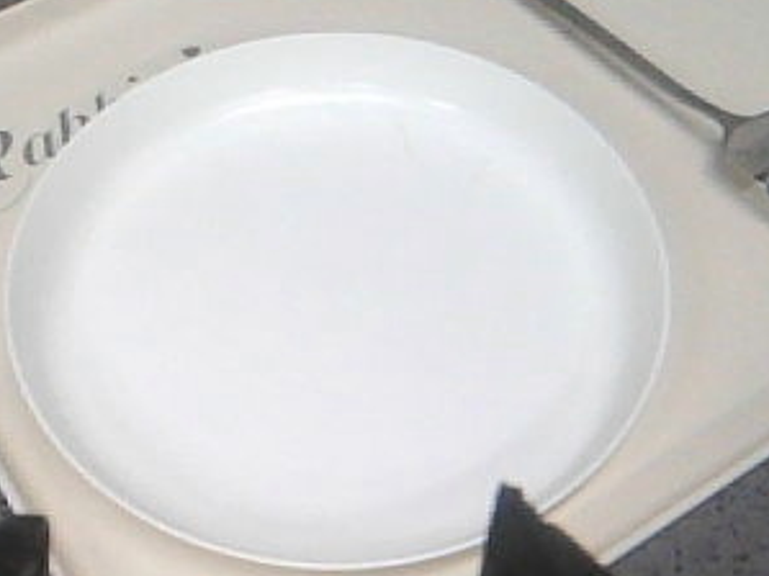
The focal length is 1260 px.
Say the depth of the white plate. Roughly is fine. Answer: 37 cm
How wide should I open the fingers to get around the white plate? Roughly is fine. Answer: 18 cm
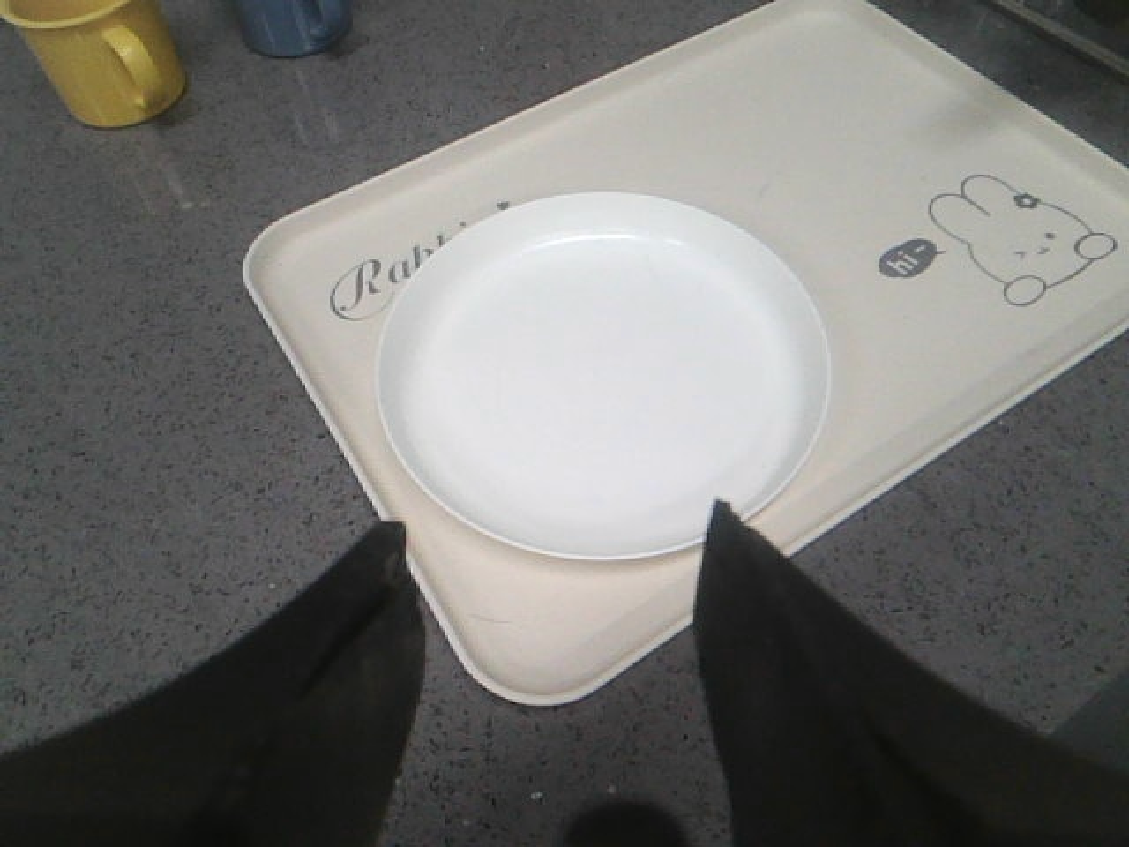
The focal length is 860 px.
Say the depth of the tray at (805, 122). Roughly is fine. Answer: 46 cm
